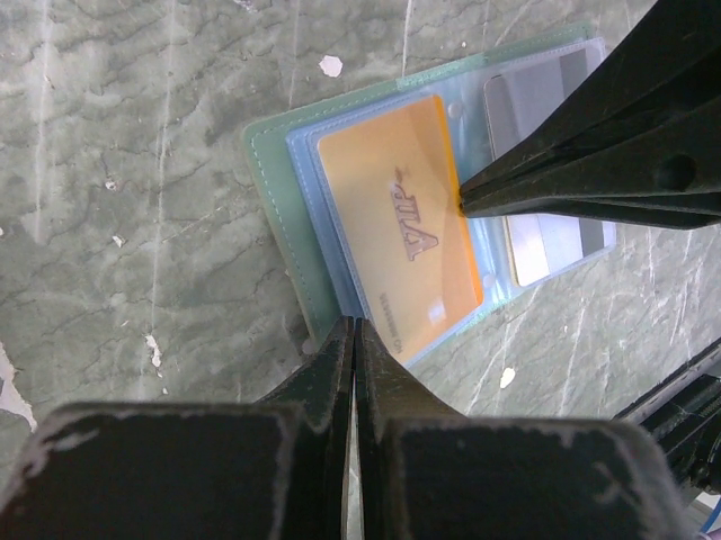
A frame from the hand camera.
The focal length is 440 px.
Prompt: Find the real distance, not the image one, between the spot at pixel (x=709, y=239) and the grey card at (x=540, y=88). Use centimeters. Round it.
Response: approximately 19 centimetres

Prompt: Find the real distance, not the image one, between the spot at pixel (x=323, y=261) and the spot at pixel (x=67, y=338). Use centimeters. Round it.
Response: approximately 8 centimetres

Prompt: Find the real distance, not the image one, between the spot at pixel (x=612, y=127) and the spot at pixel (x=512, y=37). Use centimeters. Round it.
Response: approximately 8 centimetres

Prompt: Find the real distance, not the image one, between the spot at pixel (x=234, y=273) and the spot at pixel (x=267, y=224). Use centimeters. Round it.
Response: approximately 2 centimetres

Prompt: Is the distance from the camera to the grey card at (x=540, y=88) greater than the distance to the spot at pixel (x=234, y=273)?
Response: yes

Prompt: Can you tell how far the spot at pixel (x=709, y=239) is from the camera in centimeters? Round it.
Response: approximately 28 centimetres

Prompt: Guess how far the spot at pixel (x=67, y=338) is from the lens. Use centimeters. Round it.
Response: approximately 12 centimetres

Prompt: depth of the spot at pixel (x=512, y=37)
Use centimeters. Round it.
Response: approximately 17 centimetres

